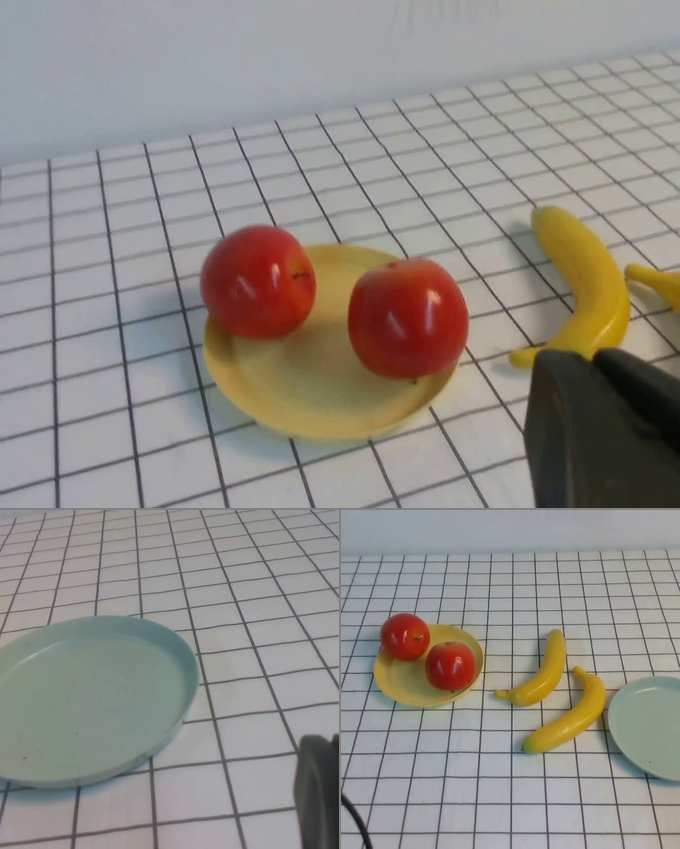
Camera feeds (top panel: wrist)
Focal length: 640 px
Prompt: From where this photo was taken, how far away is the banana at x=581, y=287 in millimetres?
Response: 466 mm

Prompt: Find the depth of the apples at x=257, y=280. I need it in millimetres.
Response: 424 mm

Prompt: Measure the width of the apples at x=257, y=280 from the image. I need it in millimetres.
Response: 80 mm

